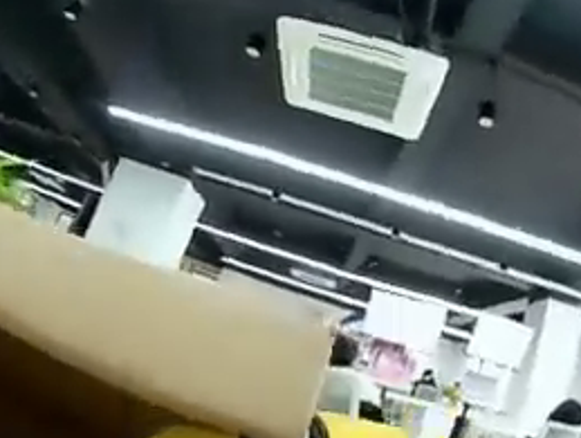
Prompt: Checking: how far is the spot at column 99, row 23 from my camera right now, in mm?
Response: 3150 mm

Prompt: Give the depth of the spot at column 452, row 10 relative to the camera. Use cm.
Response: 229.3 cm

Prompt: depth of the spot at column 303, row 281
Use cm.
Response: 619.3 cm

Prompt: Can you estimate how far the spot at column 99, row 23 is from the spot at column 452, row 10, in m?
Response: 2.507 m

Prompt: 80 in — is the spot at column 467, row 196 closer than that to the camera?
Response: no

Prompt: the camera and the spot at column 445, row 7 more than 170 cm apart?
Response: yes

